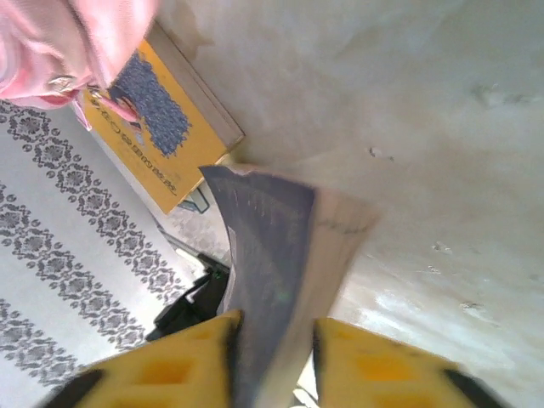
To fix the centring error on the bag at (63, 47), should the camera be rotated right or left?
left
Which side of the frame should the arm head for if it wants to avoid the bag at (63, 47): right or left?
right
